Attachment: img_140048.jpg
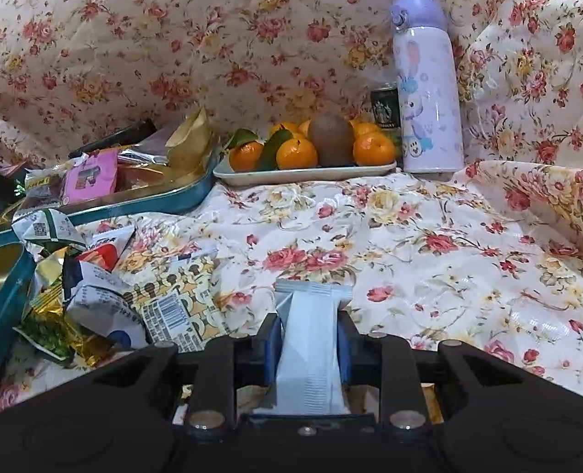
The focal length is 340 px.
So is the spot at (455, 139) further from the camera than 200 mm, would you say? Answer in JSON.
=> {"estimate": true}
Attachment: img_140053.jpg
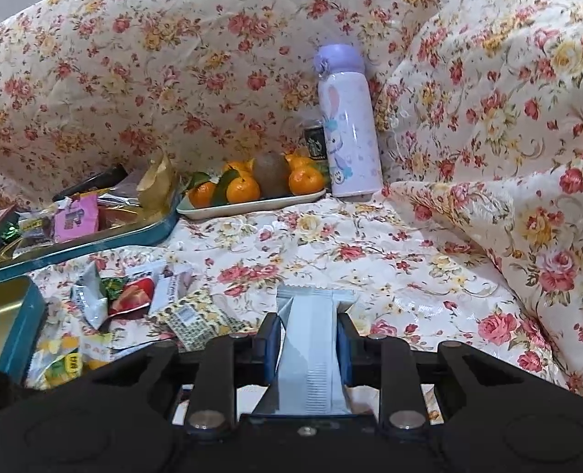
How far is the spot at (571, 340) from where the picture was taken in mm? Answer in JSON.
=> {"estimate_mm": 148}
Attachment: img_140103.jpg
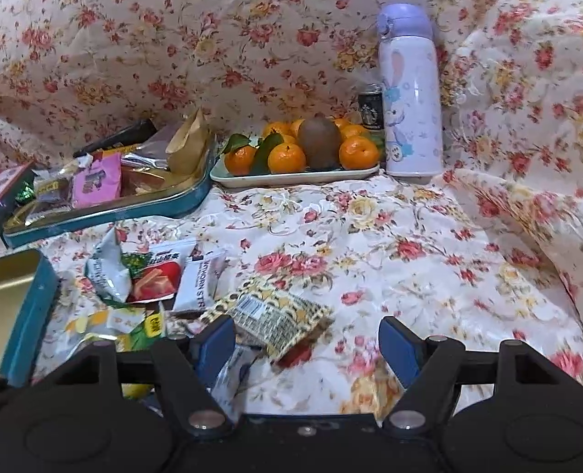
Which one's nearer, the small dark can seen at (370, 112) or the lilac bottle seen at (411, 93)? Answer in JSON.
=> {"estimate": "lilac bottle"}
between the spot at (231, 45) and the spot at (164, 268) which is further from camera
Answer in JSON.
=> {"estimate": "spot at (231, 45)"}
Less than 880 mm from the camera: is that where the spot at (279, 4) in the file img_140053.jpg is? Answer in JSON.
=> {"estimate": true}
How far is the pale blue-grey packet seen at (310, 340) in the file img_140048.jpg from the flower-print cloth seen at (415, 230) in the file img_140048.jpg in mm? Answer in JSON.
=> {"estimate_mm": 148}
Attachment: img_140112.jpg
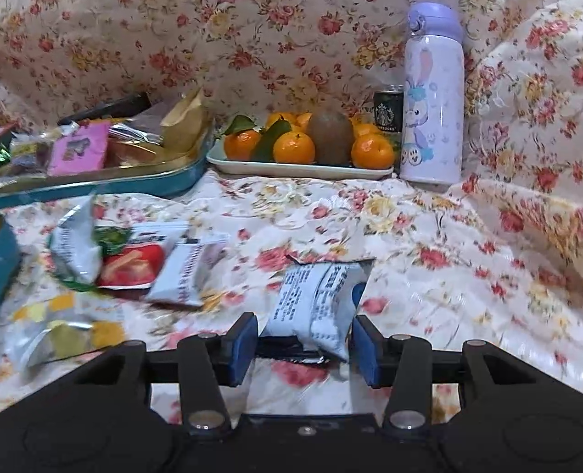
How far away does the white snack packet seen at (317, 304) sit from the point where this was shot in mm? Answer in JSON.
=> {"estimate_mm": 136}
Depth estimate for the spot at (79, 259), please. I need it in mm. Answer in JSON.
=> {"estimate_mm": 174}
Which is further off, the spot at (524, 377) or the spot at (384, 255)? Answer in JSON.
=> {"estimate": "spot at (384, 255)"}
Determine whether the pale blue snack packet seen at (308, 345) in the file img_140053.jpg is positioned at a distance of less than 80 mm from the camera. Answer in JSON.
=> {"estimate": false}
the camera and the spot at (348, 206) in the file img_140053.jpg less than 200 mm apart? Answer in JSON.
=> {"estimate": false}
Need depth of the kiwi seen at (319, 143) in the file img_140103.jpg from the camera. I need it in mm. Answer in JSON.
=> {"estimate_mm": 362}
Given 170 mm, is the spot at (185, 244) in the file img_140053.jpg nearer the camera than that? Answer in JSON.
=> {"estimate": false}
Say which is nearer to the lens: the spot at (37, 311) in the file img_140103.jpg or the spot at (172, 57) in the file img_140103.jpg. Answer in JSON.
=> {"estimate": "spot at (37, 311) in the file img_140103.jpg"}
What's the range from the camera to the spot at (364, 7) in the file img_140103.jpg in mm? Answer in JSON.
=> {"estimate_mm": 329}
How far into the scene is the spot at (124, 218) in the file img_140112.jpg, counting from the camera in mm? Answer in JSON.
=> {"estimate_mm": 261}
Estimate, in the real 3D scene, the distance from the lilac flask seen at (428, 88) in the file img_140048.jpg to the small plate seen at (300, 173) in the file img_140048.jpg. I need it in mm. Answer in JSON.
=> {"estimate_mm": 148}
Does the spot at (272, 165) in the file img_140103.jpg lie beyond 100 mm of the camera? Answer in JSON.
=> {"estimate": true}
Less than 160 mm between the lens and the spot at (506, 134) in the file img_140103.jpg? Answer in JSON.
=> {"estimate": false}
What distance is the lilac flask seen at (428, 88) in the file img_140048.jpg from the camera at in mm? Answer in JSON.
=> {"estimate_mm": 286}
